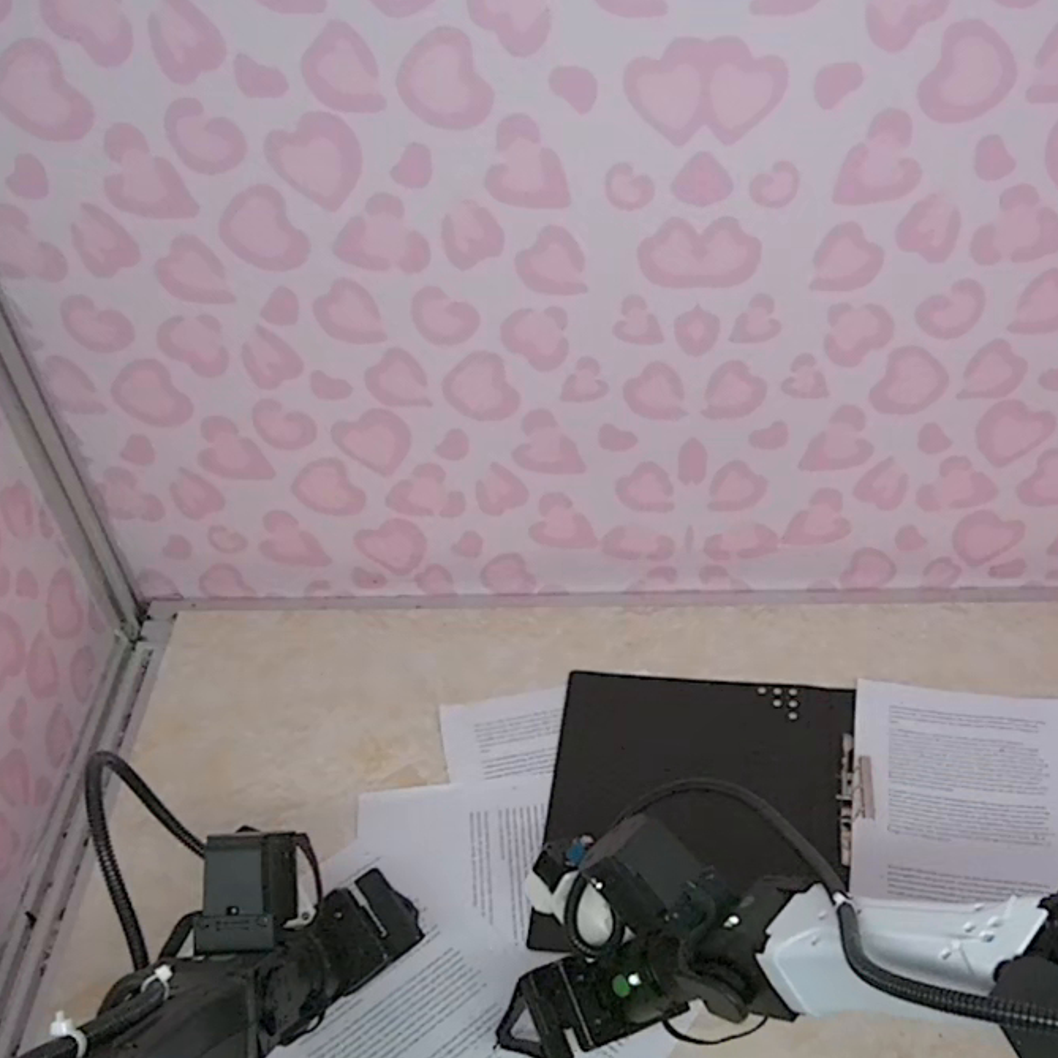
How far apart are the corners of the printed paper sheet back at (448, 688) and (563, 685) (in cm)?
11.3
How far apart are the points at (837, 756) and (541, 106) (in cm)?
59.9
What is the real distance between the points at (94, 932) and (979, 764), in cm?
79.4
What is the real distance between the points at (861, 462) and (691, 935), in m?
0.572
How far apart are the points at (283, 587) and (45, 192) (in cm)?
44.0
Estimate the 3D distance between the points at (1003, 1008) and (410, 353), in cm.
77.9
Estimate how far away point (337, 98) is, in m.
0.892
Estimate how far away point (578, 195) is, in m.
0.953
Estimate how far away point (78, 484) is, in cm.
113.2
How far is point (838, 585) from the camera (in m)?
1.267
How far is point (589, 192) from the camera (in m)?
0.949
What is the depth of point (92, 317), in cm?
101.5
